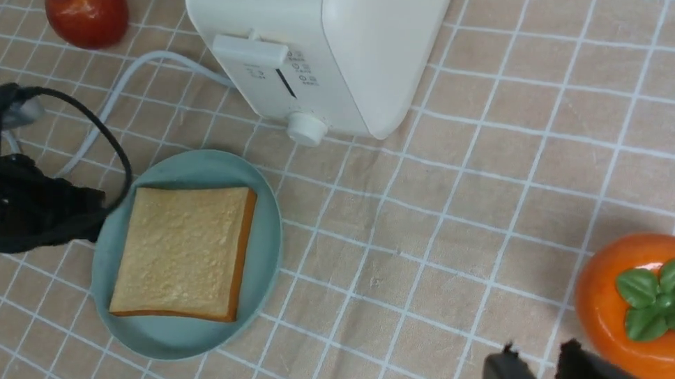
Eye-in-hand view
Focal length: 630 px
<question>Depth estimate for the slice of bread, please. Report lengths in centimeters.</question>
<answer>Close to 52.1 cm.</answer>
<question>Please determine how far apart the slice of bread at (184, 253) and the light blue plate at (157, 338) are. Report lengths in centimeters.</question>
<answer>Around 7.9 cm.</answer>
